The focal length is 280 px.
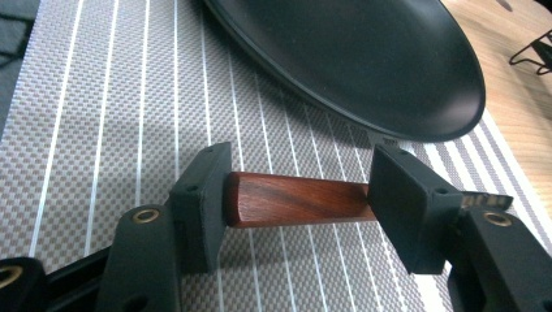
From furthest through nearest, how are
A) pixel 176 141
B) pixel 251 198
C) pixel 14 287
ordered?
pixel 176 141 > pixel 251 198 > pixel 14 287

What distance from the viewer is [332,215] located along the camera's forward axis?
3.64 inches

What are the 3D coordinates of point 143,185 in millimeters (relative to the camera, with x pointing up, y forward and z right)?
(-10, 95, -45)

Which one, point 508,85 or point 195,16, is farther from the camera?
point 508,85

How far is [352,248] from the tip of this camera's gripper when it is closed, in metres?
0.039

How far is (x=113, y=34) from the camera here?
0.386 ft

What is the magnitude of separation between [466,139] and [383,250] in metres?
0.129

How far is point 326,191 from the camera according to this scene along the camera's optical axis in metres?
0.095

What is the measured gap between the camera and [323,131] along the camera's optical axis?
0.472ft

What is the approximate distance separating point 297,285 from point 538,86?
0.393 meters

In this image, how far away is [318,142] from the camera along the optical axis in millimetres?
139

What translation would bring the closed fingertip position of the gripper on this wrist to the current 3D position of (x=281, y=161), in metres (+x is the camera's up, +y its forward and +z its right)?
(0.005, 0.011, -0.007)

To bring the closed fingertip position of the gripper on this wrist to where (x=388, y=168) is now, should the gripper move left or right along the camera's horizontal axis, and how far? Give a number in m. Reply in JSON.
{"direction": "right", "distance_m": 0.025}

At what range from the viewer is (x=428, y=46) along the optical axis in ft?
0.700

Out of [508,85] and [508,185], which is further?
[508,85]

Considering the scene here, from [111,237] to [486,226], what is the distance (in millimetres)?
99

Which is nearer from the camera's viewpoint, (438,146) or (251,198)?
(251,198)

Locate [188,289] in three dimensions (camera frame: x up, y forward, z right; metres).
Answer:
(-0.041, 0.086, -0.027)

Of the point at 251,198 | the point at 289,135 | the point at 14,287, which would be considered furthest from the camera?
the point at 289,135

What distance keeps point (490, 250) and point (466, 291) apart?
1.5 cm

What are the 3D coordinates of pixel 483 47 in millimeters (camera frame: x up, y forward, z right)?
(122, 312, 231)

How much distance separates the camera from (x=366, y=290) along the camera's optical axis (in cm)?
11.3

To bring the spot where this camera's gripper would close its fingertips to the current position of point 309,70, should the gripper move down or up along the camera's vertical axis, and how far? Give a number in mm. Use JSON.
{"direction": "up", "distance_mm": 52}

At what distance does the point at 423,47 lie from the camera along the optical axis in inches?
8.32

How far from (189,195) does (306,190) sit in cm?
4.0

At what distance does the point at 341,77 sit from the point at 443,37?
11.8 centimetres

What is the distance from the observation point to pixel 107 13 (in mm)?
121
